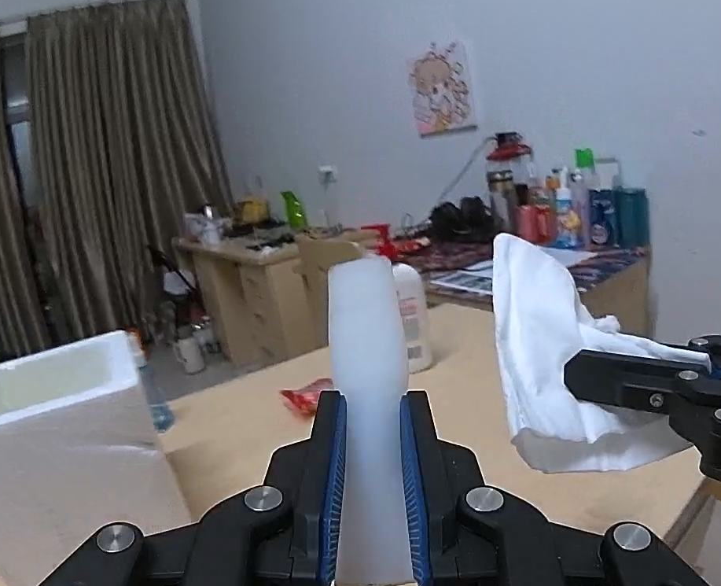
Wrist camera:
deeper of the foam strip @ (367, 361) and the open foam box @ (53, 440):
The open foam box.
estimated 3D distance, the open foam box @ (53, 440) to the foam strip @ (367, 361):
0.26 m.
line length the surface at (405, 259) to the surface at (276, 2):
1.93 m.
the surface at (276, 2) or the surface at (314, 285) farther away:
The surface at (276, 2).
farther from viewpoint the surface at (405, 259) vs the surface at (276, 216):
The surface at (276, 216).
lens-to-surface at (20, 585) distance:
0.25 m.
the surface at (70, 434) distance from viewpoint:
0.27 m.
depth reading for the surface at (454, 48):
1.44 m.
